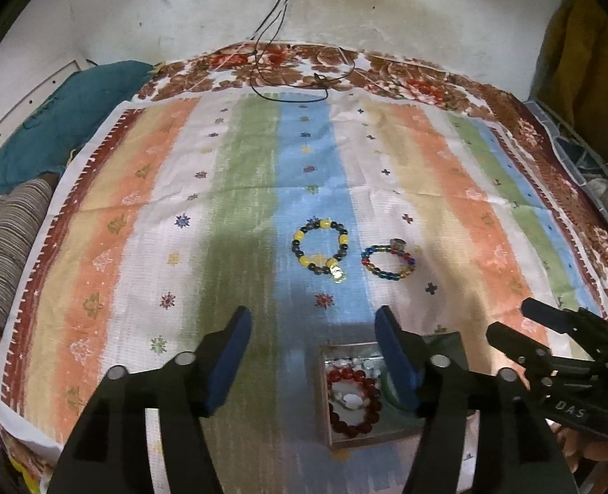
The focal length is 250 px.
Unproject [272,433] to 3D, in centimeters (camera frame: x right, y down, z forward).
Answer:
(-3.2, 17.8, 19.1)

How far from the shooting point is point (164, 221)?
323 mm

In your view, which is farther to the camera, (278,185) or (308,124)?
(308,124)

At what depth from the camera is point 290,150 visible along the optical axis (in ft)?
1.419

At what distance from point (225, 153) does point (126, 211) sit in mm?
204

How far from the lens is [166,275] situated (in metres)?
0.280

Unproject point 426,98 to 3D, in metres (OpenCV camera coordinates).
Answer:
(0.398, -0.493, 0.649)

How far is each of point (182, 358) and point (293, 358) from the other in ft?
0.610

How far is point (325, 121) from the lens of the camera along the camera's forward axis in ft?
1.647

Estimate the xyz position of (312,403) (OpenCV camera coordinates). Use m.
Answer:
(0.007, 0.154, 0.214)

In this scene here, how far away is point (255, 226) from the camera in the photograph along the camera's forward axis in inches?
13.14

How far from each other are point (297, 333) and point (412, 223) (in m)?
0.231

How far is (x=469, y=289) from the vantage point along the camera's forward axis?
0.294 m

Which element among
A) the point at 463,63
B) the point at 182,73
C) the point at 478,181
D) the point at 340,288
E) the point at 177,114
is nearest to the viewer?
the point at 340,288

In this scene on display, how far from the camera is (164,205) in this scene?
1.125 ft

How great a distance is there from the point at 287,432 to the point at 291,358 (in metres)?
0.079

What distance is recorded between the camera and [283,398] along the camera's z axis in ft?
0.702

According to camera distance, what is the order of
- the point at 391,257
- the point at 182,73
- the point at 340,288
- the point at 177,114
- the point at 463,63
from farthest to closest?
the point at 463,63 > the point at 182,73 > the point at 177,114 > the point at 391,257 > the point at 340,288

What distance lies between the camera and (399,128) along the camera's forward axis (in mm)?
516

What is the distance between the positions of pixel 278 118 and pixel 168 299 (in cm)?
42.8

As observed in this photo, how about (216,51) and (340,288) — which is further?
(216,51)

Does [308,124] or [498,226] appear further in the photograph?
[308,124]

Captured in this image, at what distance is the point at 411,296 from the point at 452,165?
356mm
